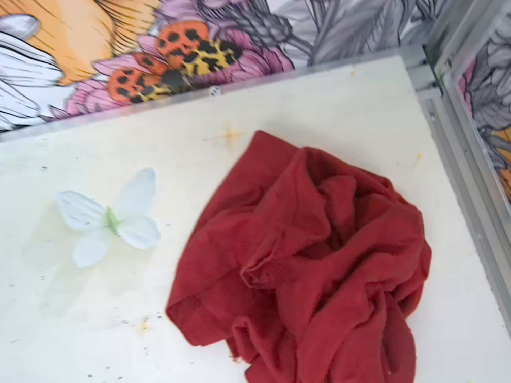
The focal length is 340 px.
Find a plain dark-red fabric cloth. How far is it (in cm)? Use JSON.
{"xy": [301, 274], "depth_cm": 21.3}
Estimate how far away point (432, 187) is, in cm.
32.8
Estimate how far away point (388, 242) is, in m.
0.218
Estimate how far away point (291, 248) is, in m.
0.213
